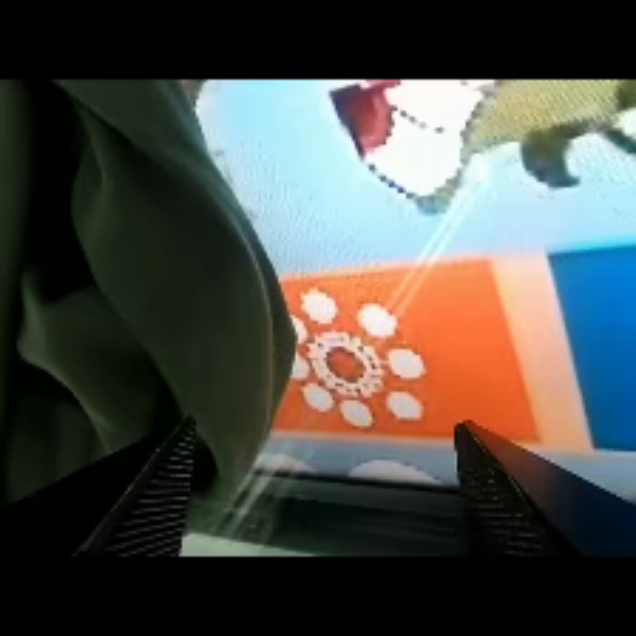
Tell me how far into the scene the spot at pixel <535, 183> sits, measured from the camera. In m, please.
0.172 m
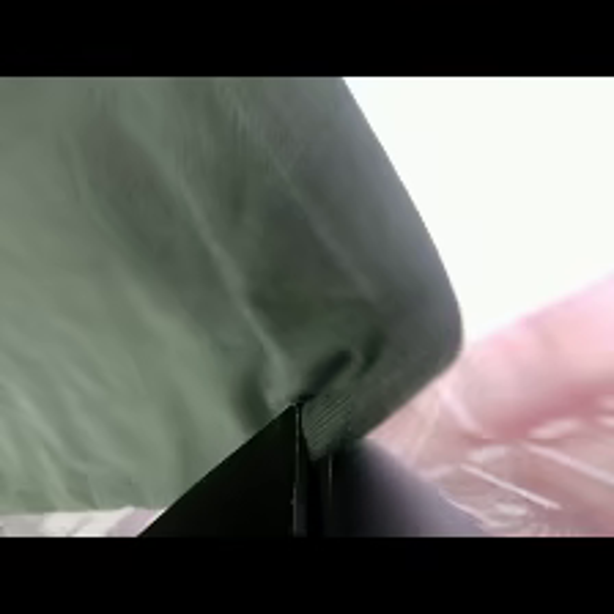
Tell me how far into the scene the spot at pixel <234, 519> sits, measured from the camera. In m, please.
0.106 m
